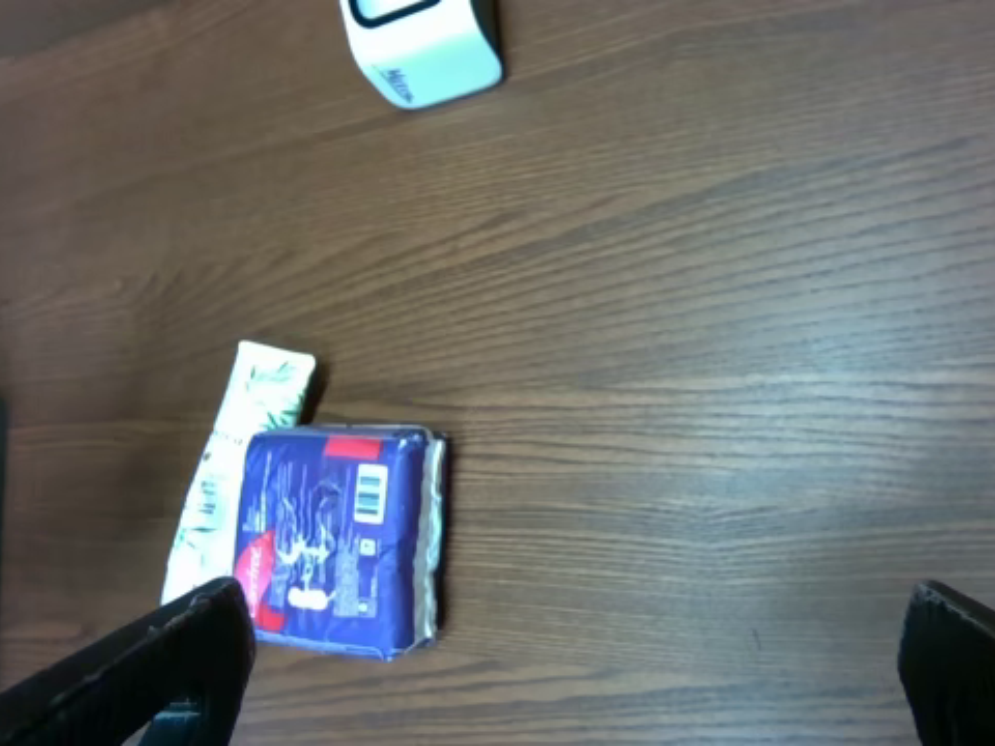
How far forward must the end effector still travel before its fingertips draw level with the purple packet?
Answer: about 25.0 centimeters
Relative to the gripper, is the purple packet on the left?
Answer: yes
